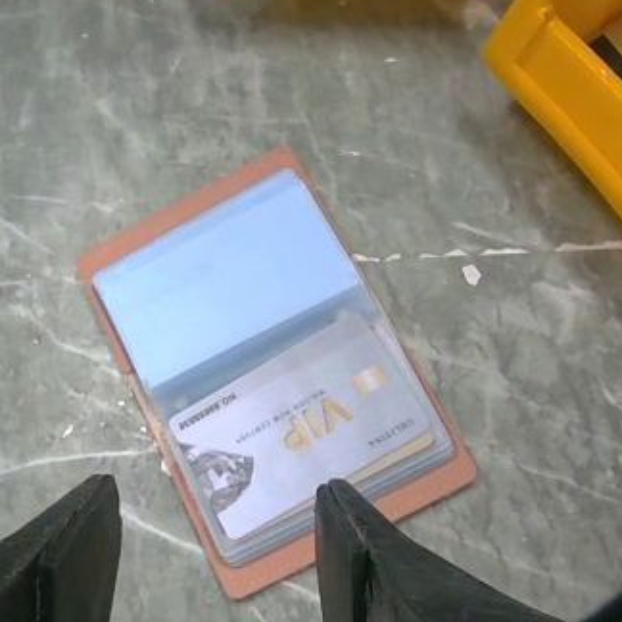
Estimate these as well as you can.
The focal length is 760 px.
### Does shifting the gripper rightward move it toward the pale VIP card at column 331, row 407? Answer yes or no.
Yes.

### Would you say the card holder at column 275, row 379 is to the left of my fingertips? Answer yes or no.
No.

